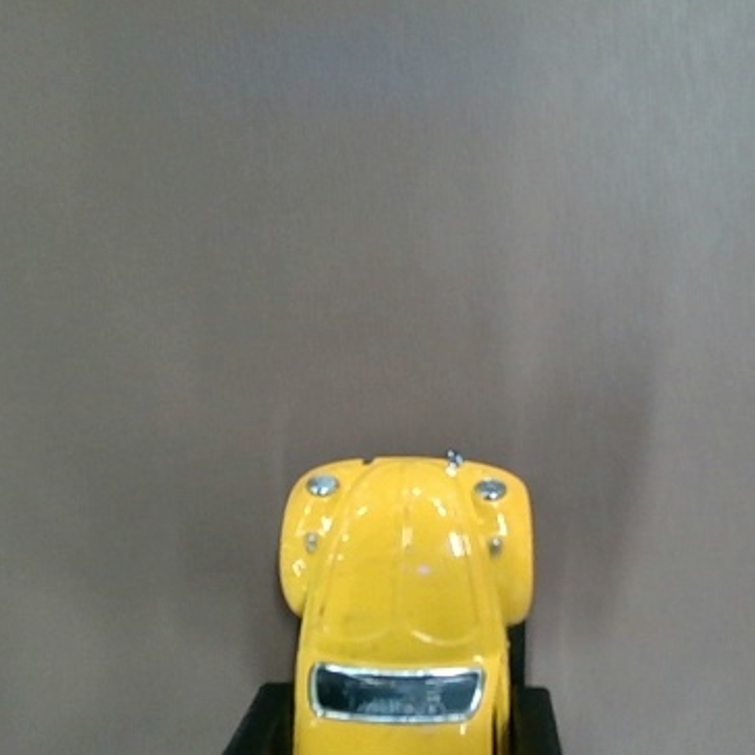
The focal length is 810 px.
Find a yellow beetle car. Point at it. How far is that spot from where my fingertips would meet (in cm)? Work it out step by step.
Where the fingertips would meet: at (408, 731), depth: about 16.4 cm
Yellow beetle car: at (407, 550), depth: about 13.6 cm
Forward = object depth - fingertip depth = 13.6 - 16.4 = -2.8 cm
Right of the fingertips: about 0.2 cm
Down from the fingertips: about -4.1 cm
Total distance = sqrt(forward^2 + right^2 + down^2) = sqrt((-2.8)^2 + 0.2^2 + (-4.1)^2) = 5.0 cm
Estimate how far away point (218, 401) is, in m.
0.164
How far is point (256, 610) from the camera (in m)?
0.167
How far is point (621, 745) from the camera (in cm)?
16.9
